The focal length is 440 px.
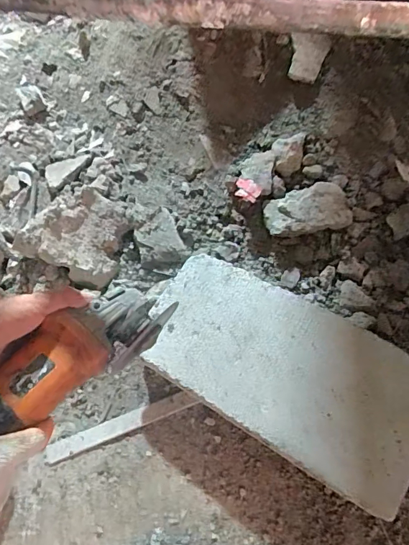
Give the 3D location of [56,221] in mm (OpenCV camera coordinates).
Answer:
(-250, -86, 743)

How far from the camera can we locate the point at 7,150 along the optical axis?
92.8cm

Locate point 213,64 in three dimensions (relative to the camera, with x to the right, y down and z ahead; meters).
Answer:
(0.018, -0.418, 0.876)

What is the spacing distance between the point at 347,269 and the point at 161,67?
558 millimetres

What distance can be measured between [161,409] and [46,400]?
0.29 m

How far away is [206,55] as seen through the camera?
0.89 meters

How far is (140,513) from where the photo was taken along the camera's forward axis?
0.60 m

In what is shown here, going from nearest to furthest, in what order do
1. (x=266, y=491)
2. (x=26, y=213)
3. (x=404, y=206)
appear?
(x=266, y=491)
(x=404, y=206)
(x=26, y=213)

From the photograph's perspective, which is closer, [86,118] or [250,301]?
[250,301]

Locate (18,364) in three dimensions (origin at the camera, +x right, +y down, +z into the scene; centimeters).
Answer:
(-17.2, 8.6, 40.6)

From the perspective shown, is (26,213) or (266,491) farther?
(26,213)

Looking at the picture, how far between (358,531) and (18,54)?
47.50 inches

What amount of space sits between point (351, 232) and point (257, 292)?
0.25m

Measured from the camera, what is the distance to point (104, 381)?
700mm

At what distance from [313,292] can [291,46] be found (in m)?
0.47

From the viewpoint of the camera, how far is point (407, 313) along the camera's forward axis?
0.71 metres

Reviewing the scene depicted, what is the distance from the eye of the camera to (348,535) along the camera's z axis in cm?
57.5

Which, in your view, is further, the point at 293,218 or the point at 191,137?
the point at 191,137

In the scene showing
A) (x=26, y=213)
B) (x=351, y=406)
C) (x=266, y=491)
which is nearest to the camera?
(x=351, y=406)

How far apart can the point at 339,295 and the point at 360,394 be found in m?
0.24

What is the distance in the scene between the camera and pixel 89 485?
62.7cm

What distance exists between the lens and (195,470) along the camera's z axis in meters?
0.63

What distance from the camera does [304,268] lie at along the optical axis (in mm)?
783
